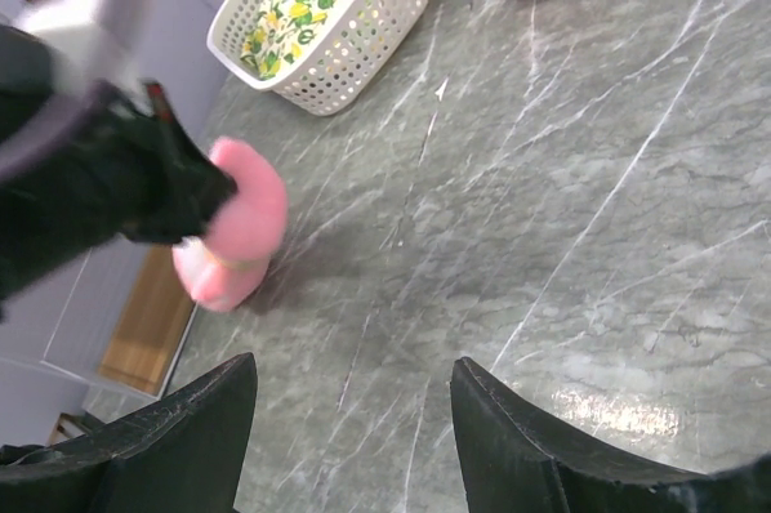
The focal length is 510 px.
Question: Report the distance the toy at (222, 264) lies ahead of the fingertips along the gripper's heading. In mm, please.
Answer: 226 millimetres.

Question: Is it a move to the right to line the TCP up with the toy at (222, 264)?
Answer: No.

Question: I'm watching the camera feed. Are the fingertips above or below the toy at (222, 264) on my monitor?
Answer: Below.

